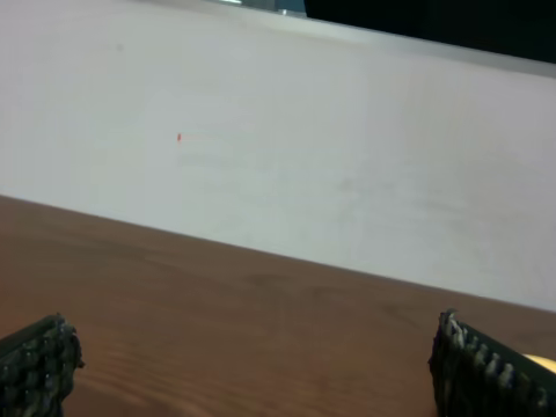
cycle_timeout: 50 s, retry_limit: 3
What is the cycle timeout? 50 s
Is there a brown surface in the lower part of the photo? Yes, a brown surface fills much of the lower part.
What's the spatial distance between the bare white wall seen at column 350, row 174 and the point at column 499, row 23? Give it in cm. about 30.8 cm
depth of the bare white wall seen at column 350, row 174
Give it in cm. about 60.1 cm
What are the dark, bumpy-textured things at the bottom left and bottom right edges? The gripper's fingers
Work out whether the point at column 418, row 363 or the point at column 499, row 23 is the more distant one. the point at column 499, row 23
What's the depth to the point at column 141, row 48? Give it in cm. about 56.0 cm
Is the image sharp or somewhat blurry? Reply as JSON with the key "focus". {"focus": "somewhat blurry"}
